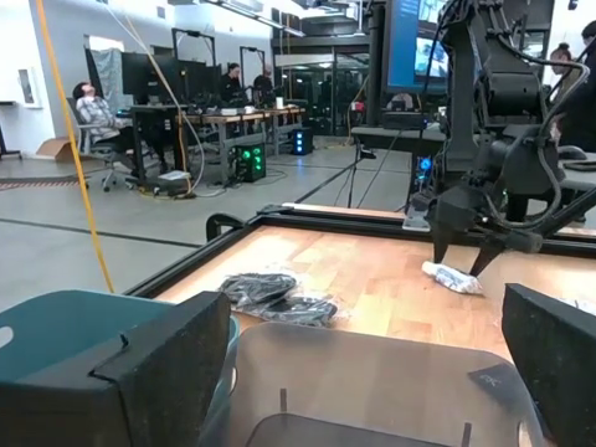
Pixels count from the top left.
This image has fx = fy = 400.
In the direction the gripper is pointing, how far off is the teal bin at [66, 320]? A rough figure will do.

0.21m.

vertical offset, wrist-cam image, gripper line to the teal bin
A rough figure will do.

Down: 0.15m.

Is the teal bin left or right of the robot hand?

Left.

